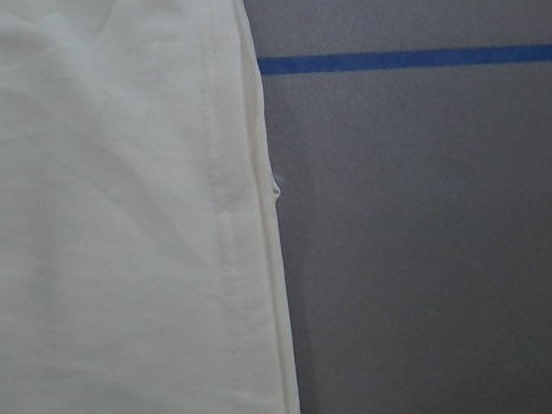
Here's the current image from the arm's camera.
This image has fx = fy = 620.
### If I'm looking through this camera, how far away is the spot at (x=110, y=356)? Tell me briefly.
The estimated depth of the spot at (x=110, y=356) from the camera is 24.5 cm.

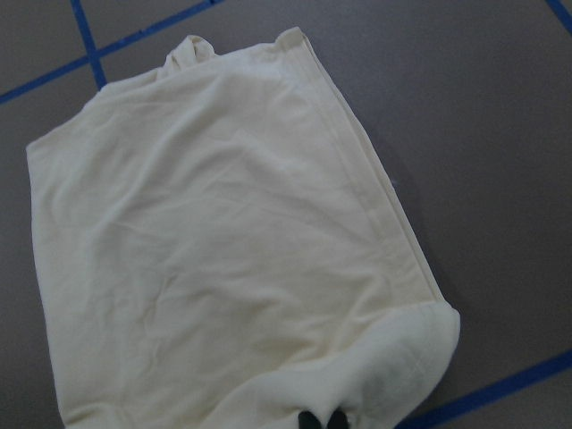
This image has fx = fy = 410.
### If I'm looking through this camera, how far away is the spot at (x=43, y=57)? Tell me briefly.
The estimated depth of the spot at (x=43, y=57) from the camera is 40.8 cm.

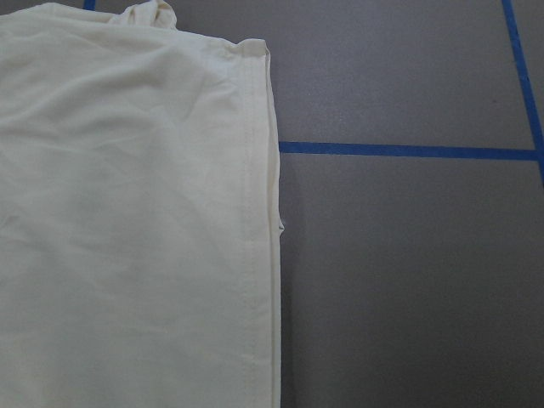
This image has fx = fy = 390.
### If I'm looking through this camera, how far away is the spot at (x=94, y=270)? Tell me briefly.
The estimated depth of the spot at (x=94, y=270) from the camera is 26.7 cm.

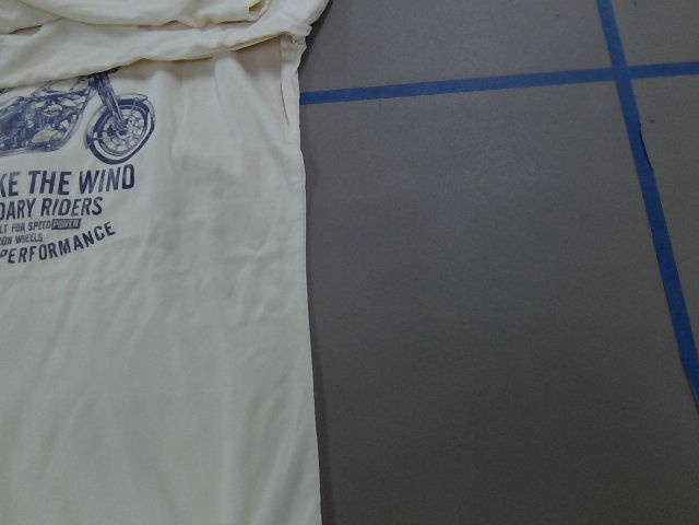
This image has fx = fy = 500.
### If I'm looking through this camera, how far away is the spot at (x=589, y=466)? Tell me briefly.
The estimated depth of the spot at (x=589, y=466) from the camera is 26.3 cm.

